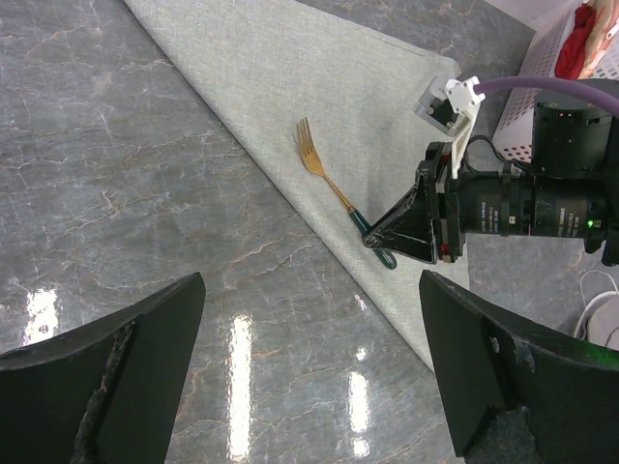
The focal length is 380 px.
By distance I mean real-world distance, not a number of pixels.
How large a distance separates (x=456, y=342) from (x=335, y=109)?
14.01 inches

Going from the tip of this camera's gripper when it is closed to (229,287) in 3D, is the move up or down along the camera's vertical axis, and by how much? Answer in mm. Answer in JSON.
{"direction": "down", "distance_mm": 30}

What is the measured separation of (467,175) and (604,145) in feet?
0.324

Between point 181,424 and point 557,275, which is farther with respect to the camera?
point 557,275

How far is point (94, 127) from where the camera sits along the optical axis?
0.304 meters

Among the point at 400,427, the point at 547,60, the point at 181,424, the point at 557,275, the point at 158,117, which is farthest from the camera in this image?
the point at 557,275

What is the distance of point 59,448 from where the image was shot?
6.9 centimetres

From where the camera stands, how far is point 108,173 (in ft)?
1.003

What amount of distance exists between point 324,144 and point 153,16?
196 millimetres

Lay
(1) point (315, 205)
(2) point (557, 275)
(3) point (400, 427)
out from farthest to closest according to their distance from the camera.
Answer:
(2) point (557, 275) → (3) point (400, 427) → (1) point (315, 205)

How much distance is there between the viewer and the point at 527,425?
2.91 inches

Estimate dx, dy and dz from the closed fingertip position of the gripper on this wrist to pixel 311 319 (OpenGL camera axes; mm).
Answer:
(-2, -68, -231)

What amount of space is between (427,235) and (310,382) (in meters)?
0.182

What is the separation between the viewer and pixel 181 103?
1.119 ft

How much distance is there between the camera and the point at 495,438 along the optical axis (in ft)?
0.287

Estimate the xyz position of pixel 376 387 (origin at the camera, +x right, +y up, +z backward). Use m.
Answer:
(0.067, -0.167, -0.409)

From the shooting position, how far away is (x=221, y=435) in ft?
1.063

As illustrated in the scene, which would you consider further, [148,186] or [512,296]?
[512,296]

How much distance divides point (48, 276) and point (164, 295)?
220mm

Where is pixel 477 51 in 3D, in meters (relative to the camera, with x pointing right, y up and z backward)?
(0.248, 0.278, -0.575)

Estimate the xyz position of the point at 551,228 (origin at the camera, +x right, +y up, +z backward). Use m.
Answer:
(0.185, 0.004, -0.293)

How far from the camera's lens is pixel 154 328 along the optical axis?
0.104m

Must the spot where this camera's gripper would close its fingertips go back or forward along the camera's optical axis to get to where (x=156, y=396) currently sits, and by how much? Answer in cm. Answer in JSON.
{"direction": "back", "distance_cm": 4.5}

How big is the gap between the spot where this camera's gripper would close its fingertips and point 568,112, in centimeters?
21.9

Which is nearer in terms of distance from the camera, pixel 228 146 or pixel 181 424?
pixel 181 424

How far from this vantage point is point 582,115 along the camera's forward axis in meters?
0.245

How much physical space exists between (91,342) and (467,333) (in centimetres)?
9.2
